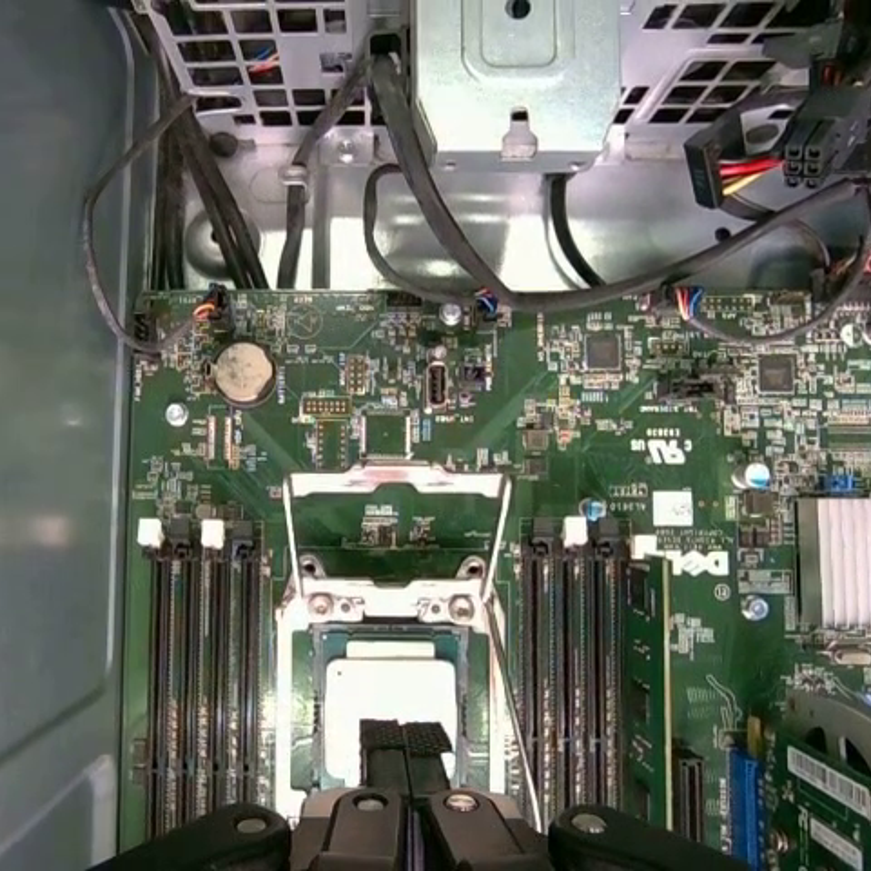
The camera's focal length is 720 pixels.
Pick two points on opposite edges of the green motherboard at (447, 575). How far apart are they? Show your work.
Real size ≈ 22.6 cm
Edges: (125, 566), (798, 585)
Size in the image = sqrt((798 - 125)^2 + (585 - 566)^2) = 673 px
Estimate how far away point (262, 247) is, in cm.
27.1
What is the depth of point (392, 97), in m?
0.178
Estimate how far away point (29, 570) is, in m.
0.184
